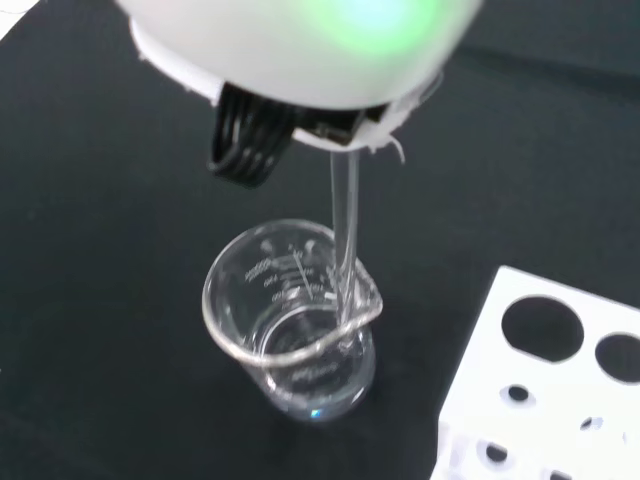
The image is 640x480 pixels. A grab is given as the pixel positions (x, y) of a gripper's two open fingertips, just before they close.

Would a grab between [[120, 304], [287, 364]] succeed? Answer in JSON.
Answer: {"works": false, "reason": "finger_hits_object"}

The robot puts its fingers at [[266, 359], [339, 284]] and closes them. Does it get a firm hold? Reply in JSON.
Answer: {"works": false, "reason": "too_narrow"}

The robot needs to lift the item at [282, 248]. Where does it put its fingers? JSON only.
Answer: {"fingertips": [[203, 356], [383, 271]]}

